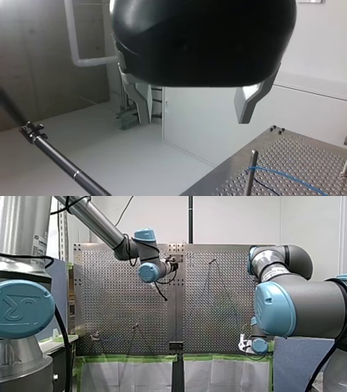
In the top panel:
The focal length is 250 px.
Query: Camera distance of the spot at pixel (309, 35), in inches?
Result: I'd say 50.6 inches.
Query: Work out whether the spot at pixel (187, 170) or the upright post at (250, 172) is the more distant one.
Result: The spot at pixel (187, 170) sits farther back.
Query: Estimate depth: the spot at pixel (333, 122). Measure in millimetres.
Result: Around 1190 millimetres.
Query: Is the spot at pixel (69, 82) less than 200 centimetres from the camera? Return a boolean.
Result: False
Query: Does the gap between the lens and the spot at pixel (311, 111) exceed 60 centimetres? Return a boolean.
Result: True
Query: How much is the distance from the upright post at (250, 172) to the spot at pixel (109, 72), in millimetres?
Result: Approximately 2504 millimetres.
